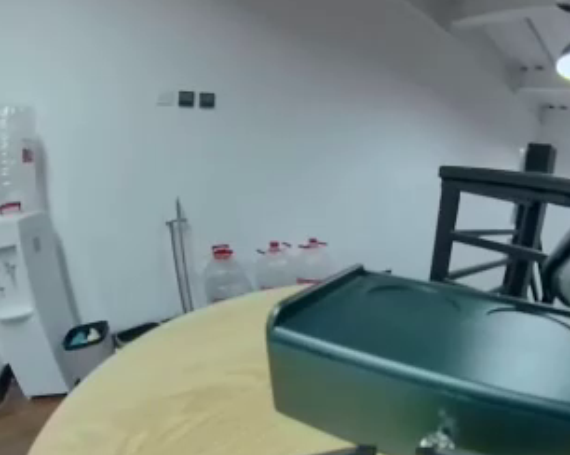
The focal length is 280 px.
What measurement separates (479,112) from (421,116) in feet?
3.795

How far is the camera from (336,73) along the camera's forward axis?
1984 mm

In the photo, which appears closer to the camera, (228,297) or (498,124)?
(228,297)

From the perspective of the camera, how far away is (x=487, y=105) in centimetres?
293.1

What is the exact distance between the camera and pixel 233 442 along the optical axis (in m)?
0.156

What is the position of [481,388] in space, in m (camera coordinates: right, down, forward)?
(0.093, 0.075, 0.096)

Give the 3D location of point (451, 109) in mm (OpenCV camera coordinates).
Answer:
(1588, -1339, 2622)

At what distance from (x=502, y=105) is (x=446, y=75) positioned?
4.625ft

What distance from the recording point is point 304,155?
197.0 cm

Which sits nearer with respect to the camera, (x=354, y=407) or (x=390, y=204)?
(x=354, y=407)

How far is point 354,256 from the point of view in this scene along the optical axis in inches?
89.91

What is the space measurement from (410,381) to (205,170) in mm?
1714

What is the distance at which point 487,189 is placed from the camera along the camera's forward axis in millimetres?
724

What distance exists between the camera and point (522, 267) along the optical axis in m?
1.254

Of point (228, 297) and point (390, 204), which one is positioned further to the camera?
point (390, 204)

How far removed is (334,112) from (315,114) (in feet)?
0.510

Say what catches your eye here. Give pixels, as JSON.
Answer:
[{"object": "knob", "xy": [438, 441]}]

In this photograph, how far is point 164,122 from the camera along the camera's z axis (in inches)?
61.95
